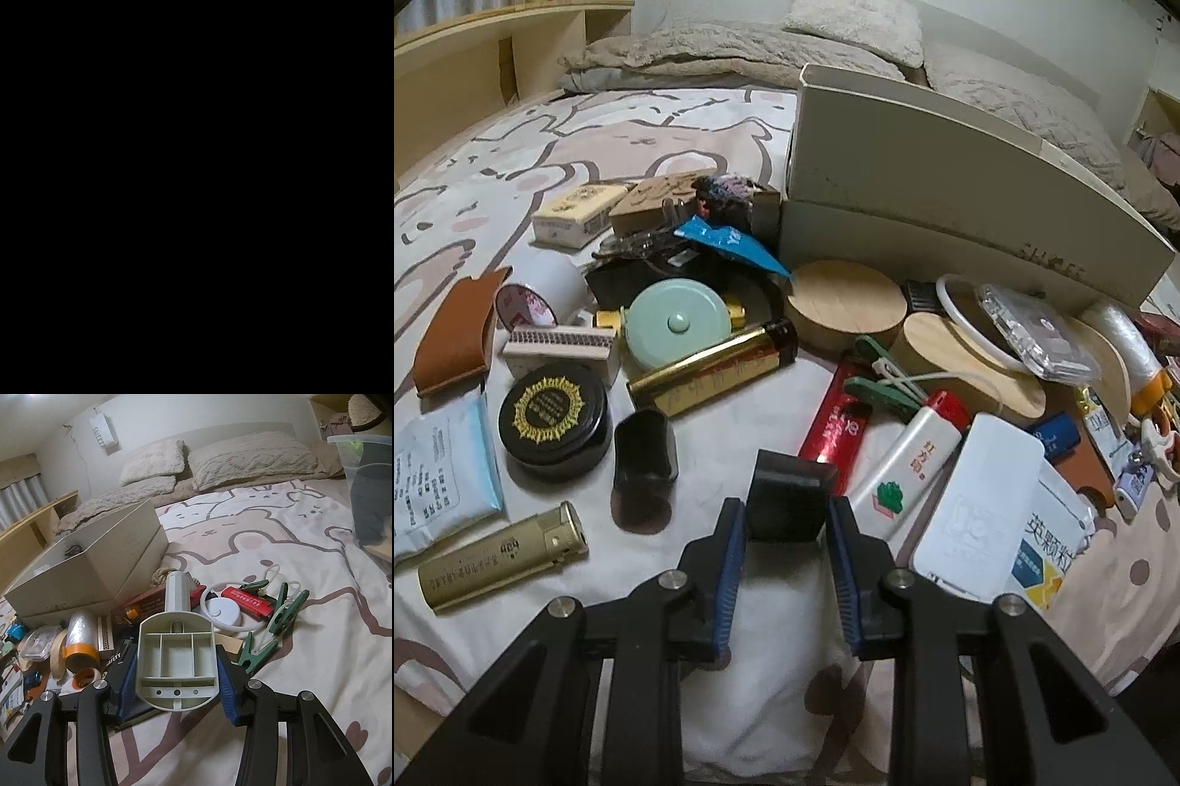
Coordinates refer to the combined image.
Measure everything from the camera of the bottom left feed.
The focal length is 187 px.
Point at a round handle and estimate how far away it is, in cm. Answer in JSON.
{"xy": [177, 653], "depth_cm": 10.9}
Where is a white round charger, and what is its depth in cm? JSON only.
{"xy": [221, 611], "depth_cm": 19.5}
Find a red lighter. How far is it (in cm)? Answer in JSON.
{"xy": [248, 602], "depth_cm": 19.0}
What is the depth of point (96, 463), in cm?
103.1
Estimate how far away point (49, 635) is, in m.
0.247
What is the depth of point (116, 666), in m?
0.090
